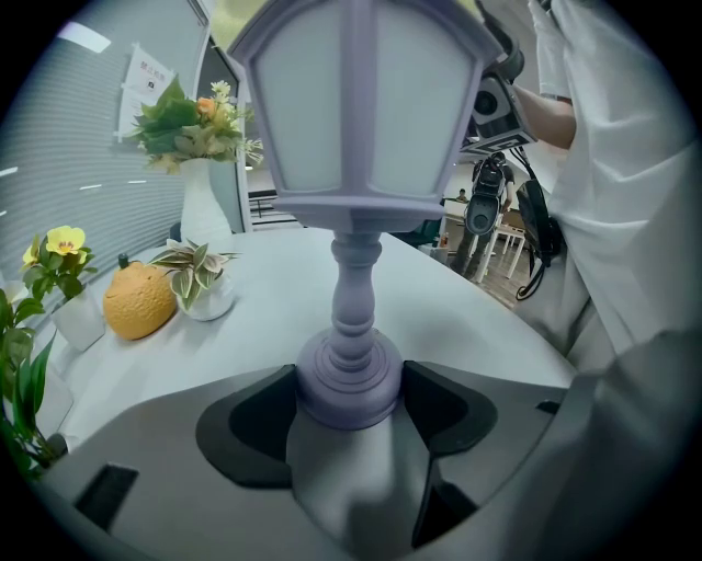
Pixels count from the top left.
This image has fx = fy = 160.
Query: How far is the spot at (294, 250) located from the spot at (286, 266)? Answer in cm.
Result: 8.9 centimetres
Query: does the spot at (206, 310) sit further than 9 centimetres away from the lens
Return a boolean.
Result: True
Query: Which one is less deep in the scene, the spot at (478, 411) or the spot at (387, 425)?
Result: The spot at (478, 411)
Query: Distance, the spot at (387, 425) to the spot at (363, 331)? Answer in cm.
Result: 6.6 centimetres
Query: Could you figure out which of the spot at (283, 412) and the spot at (286, 266) is farther away?
Result: The spot at (286, 266)
Query: I need to know which is nearer the camera, the spot at (363, 331) or the spot at (294, 250).
Result: The spot at (363, 331)
Query: need distance the spot at (283, 412) to the spot at (206, 310)
Answer in cm.
Result: 13.0 centimetres
